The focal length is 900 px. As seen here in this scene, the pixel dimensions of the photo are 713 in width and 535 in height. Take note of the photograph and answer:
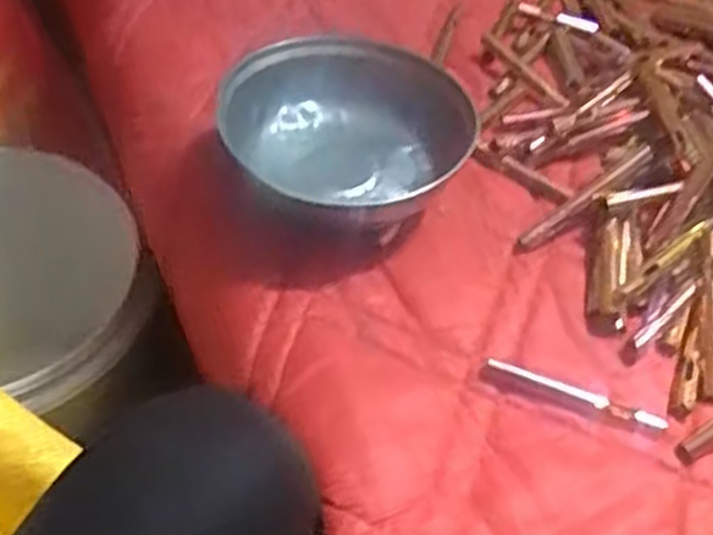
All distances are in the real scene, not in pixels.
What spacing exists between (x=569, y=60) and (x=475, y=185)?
0.160 meters

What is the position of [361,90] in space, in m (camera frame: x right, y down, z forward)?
(0.003, -0.110, 0.559)

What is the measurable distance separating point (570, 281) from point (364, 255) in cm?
11.7

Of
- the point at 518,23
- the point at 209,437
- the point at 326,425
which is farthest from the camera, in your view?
the point at 518,23

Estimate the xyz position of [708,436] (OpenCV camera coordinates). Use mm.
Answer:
(167, 80, 429)

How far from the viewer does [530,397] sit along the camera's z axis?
0.443 metres

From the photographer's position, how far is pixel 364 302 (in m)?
0.465

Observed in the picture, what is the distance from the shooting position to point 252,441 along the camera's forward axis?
37.2cm

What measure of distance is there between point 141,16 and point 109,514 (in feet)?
1.391

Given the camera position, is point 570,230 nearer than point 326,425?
No

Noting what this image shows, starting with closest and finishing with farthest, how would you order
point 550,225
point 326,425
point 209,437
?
point 209,437
point 326,425
point 550,225

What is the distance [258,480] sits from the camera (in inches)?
14.70

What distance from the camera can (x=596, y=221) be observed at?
509 mm

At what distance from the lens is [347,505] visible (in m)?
0.389

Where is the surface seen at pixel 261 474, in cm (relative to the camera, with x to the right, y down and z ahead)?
(-4.0, 8.7, 37.4)

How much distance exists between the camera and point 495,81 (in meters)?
0.604

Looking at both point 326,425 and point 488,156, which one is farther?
point 488,156

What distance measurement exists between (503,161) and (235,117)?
6.38 inches

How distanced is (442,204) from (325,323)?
0.112 metres

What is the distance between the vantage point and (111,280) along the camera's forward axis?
0.884 m

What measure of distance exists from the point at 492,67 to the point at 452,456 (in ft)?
0.991

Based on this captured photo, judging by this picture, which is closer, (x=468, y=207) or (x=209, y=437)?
(x=209, y=437)

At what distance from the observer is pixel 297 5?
0.664 m
